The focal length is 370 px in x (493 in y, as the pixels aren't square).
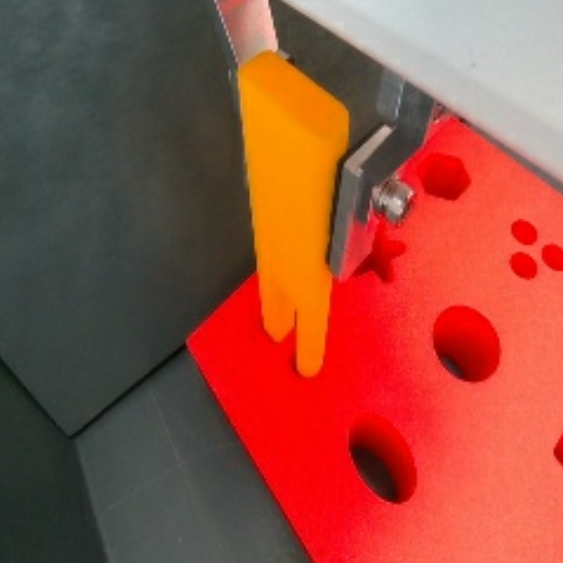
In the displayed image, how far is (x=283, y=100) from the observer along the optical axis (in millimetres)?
105

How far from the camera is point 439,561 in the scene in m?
0.157

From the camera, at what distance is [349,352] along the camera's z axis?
204mm

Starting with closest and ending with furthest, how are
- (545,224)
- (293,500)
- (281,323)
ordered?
(293,500) → (281,323) → (545,224)

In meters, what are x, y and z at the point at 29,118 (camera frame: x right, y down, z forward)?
(-0.141, -0.068, 0.204)

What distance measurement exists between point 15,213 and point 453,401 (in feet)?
0.827

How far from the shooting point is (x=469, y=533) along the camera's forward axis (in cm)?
16.2

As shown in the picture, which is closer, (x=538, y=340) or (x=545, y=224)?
(x=538, y=340)

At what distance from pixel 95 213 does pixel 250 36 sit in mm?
151

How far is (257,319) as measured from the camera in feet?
0.710

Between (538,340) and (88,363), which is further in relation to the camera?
(88,363)

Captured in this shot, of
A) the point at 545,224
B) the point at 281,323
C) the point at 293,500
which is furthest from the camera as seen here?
the point at 545,224

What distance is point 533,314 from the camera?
20.2 centimetres

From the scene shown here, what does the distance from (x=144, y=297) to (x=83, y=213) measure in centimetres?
5.3

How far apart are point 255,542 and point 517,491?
5.29 inches

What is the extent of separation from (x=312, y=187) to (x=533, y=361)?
6.28 inches

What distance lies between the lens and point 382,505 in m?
0.169

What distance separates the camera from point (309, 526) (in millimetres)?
167

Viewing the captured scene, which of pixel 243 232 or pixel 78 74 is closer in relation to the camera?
pixel 78 74

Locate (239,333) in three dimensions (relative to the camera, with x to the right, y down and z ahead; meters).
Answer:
(-0.025, 0.023, 0.215)

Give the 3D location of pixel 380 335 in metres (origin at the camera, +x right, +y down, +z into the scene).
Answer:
(0.055, 0.023, 0.206)

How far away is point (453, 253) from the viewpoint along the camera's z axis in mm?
221

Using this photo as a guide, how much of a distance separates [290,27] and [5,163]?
7.35 inches
